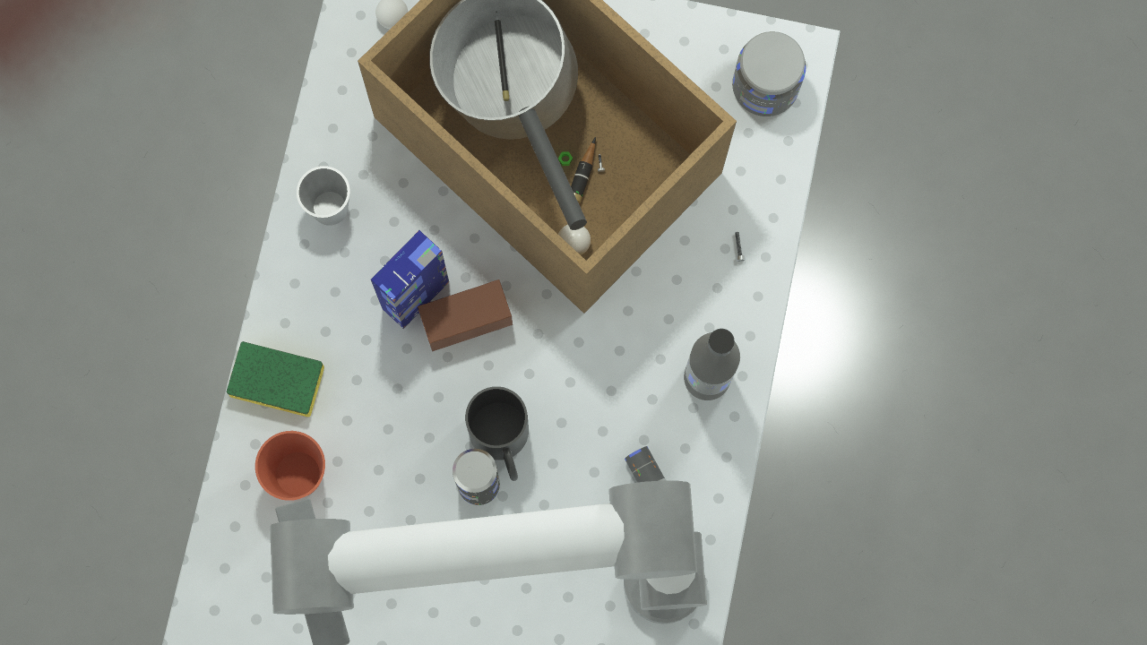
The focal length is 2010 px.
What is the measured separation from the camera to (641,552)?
1.835 m

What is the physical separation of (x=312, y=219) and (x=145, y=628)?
3.088ft

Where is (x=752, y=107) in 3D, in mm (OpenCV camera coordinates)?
(232, -278, 2602)

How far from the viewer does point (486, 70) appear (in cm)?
255.4

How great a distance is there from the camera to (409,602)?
2.491 meters

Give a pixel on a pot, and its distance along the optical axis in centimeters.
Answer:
[528, 73], 254.2 centimeters

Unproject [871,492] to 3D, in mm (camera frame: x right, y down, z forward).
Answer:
(485, 276, 3263)

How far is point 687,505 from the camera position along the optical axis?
1861mm

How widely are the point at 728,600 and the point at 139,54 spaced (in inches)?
60.34

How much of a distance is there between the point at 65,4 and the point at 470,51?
1.154 meters

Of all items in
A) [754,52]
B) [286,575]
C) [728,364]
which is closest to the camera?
[286,575]

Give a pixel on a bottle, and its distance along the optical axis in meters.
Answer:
[711,365], 2.383 meters

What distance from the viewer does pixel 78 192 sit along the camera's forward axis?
3.359 metres

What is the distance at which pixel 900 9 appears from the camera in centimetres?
343.8

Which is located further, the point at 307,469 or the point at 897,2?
the point at 897,2

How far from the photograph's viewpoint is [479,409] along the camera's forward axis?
2.536 meters

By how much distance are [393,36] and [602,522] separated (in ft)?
2.651

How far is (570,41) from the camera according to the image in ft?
8.624

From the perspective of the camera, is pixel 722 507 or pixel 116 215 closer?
pixel 722 507
